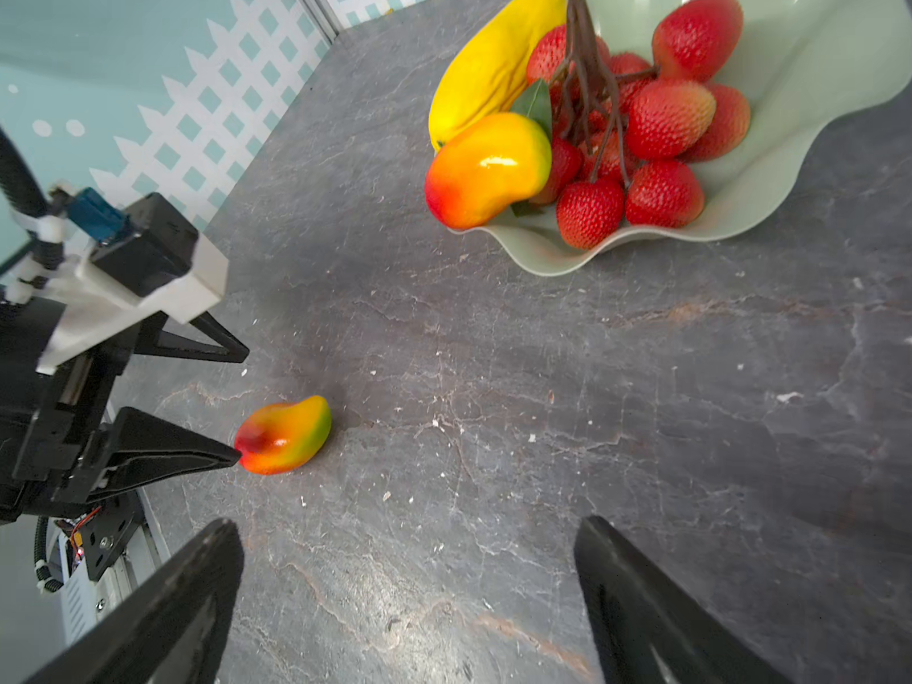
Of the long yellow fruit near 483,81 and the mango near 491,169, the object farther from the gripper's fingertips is the long yellow fruit.
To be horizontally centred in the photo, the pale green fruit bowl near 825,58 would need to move left.
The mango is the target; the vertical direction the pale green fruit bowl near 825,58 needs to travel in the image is down.
